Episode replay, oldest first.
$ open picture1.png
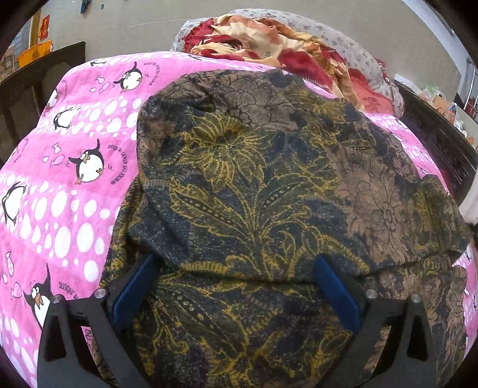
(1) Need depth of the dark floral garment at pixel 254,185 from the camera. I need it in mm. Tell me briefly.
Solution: I'd estimate 139 mm.
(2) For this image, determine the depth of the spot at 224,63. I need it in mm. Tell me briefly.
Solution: The camera is 207 mm from the spot at 224,63.
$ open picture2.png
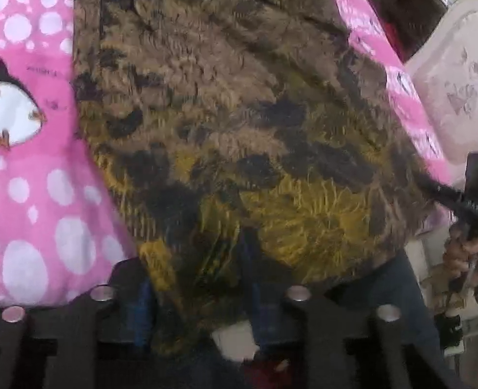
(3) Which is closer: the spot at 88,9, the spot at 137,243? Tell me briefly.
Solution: The nearer one is the spot at 137,243.
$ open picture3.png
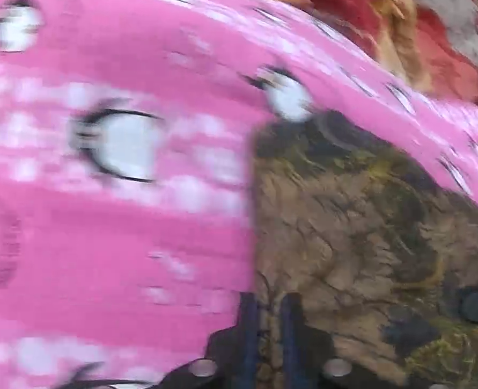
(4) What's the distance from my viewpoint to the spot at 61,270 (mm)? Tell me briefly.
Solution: Maybe 131 mm.
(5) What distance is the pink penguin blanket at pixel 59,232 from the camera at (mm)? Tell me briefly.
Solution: Around 141 mm.
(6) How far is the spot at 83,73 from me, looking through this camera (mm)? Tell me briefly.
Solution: About 169 mm.
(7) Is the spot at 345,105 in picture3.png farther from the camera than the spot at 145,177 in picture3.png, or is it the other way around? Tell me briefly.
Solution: The spot at 345,105 in picture3.png is further.
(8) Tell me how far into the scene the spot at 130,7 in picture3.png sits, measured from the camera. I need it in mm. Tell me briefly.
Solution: The camera is 180 mm from the spot at 130,7 in picture3.png.
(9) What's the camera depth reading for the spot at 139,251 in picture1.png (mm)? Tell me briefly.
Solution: 92 mm, roughly.
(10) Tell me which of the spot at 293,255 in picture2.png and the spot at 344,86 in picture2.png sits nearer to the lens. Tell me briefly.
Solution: The spot at 293,255 in picture2.png is the nearer one.
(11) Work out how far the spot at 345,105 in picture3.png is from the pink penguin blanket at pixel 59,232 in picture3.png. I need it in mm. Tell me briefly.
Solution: It comes to 214 mm.
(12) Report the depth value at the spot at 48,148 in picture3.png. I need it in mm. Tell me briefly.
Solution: 157 mm or so.
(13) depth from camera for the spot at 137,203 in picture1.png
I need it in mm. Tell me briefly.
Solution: The camera is 104 mm from the spot at 137,203 in picture1.png.
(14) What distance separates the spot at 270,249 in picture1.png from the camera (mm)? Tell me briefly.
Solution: 108 mm or so.
